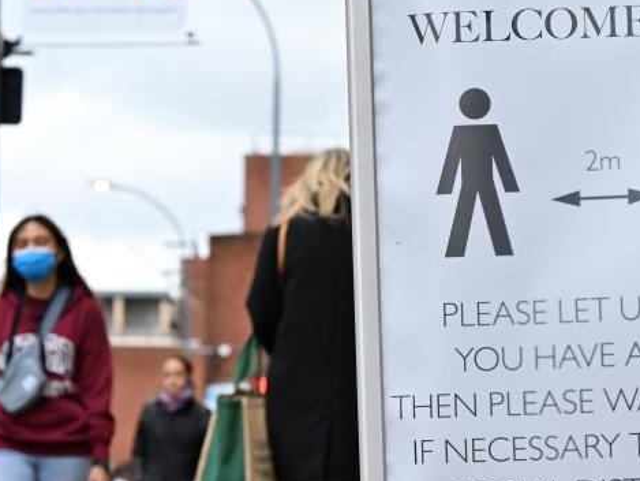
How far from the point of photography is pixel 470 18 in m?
5.18

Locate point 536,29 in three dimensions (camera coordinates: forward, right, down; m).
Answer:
(5.16, 0.45, -0.44)

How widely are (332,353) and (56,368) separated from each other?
1668 mm

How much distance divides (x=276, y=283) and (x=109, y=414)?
143 cm

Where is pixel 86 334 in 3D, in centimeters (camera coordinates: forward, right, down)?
(1053, -99, 40)

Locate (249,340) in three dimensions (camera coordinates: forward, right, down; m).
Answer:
(9.77, -0.28, 0.39)

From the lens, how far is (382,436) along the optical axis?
16.5 ft

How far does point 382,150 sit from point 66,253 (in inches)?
223

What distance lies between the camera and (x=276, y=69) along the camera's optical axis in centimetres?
4158

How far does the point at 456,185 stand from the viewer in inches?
201

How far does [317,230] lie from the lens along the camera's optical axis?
9.30 meters

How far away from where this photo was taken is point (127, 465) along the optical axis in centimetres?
1748

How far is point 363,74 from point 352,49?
0.18ft

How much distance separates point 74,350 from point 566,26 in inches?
221

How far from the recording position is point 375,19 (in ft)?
17.1

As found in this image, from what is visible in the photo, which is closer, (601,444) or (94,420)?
(601,444)

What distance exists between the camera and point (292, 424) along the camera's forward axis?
9103 mm

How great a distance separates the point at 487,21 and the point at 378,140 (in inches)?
13.4

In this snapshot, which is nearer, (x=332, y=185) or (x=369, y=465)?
(x=369, y=465)

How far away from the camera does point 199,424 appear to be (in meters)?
15.9
